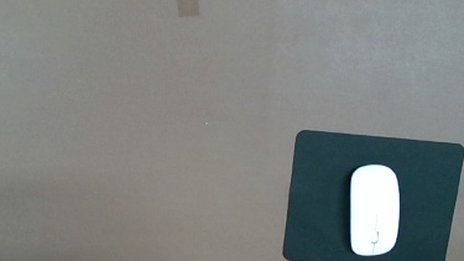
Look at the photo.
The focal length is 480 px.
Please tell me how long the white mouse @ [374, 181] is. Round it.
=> ~11 cm.
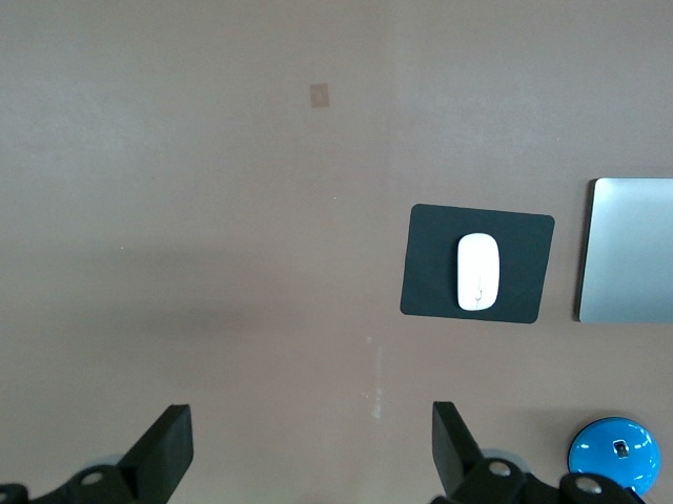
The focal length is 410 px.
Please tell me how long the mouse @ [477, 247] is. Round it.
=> ~11 cm.
